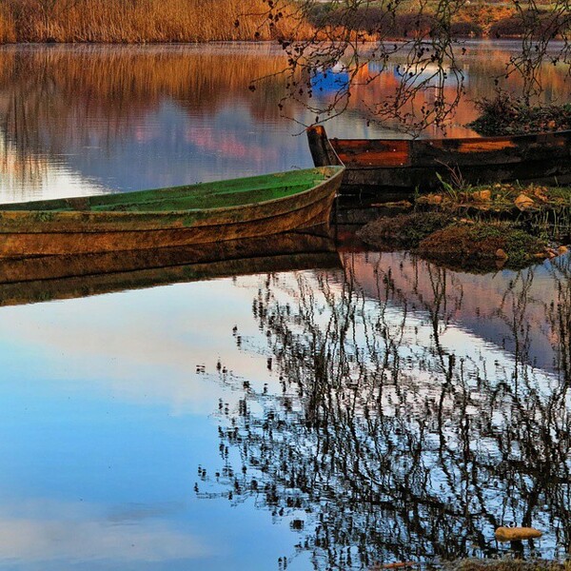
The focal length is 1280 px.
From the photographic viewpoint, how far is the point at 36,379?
825cm

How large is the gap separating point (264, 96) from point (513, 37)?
1283 inches

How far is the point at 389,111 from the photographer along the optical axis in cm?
855

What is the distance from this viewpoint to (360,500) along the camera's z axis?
241 inches

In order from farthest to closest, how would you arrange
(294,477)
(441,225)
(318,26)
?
(441,225) > (318,26) > (294,477)

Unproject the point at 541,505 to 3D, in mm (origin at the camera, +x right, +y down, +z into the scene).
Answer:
(1219, 1047, 6066)

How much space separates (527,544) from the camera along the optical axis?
5574mm

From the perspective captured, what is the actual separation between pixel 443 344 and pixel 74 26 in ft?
114

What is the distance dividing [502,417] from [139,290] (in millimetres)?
4480

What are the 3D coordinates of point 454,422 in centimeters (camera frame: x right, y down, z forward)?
(98, 79, 738)

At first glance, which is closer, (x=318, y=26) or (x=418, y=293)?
(x=318, y=26)

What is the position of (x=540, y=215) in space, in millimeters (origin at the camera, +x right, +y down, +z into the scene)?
(2847, -782, 14273)

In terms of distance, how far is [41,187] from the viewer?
1662 cm

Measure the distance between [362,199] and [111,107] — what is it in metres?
12.8

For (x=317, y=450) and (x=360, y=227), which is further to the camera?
(x=360, y=227)

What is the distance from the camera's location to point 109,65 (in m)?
37.1

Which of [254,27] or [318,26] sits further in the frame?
[254,27]

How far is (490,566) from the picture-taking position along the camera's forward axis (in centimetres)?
514

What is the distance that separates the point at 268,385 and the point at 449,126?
1867 centimetres

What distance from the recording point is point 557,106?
25703mm

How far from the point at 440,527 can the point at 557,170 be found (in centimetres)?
1282

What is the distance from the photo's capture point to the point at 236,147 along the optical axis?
21891 millimetres

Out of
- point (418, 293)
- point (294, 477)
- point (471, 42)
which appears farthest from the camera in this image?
point (471, 42)
